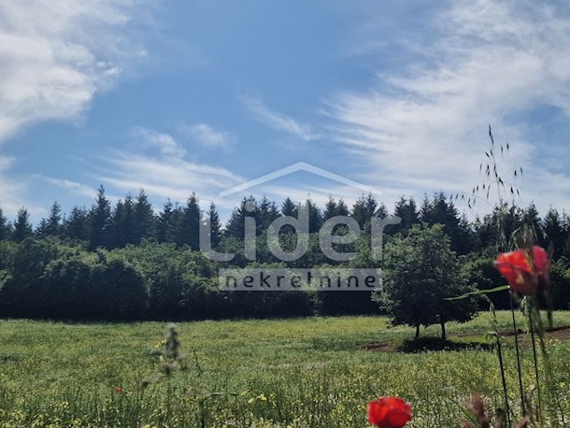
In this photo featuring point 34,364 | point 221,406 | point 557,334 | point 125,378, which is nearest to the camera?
point 221,406

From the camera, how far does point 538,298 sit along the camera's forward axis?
43.1 inches

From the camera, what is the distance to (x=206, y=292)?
187 feet

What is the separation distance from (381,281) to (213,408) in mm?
22511

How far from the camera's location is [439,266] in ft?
95.6

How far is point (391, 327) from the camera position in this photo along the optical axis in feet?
114

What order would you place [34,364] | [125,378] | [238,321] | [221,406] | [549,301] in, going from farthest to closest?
[238,321] → [34,364] → [125,378] → [221,406] → [549,301]

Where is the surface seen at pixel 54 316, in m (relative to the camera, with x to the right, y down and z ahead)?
(-20.35, 9.15, 54.04)

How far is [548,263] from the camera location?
1.11 meters

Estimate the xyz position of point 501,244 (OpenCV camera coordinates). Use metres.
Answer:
(0.86, 0.12, 2.38)

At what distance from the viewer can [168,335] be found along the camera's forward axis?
1709 millimetres

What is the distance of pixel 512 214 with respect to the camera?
103 inches

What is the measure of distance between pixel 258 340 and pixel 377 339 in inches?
244

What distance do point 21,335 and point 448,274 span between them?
22804 mm

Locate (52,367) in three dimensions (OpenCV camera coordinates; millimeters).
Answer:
(-7228, 4826, 19009)

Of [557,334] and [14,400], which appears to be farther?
[557,334]

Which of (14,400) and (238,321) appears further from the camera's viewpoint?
(238,321)

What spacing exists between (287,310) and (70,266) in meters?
21.0

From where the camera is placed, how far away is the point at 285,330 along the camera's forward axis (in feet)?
126

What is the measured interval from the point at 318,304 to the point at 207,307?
10313 millimetres

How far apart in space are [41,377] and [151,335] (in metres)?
18.3

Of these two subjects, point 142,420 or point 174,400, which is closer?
point 142,420

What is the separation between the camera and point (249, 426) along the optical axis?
6845 mm
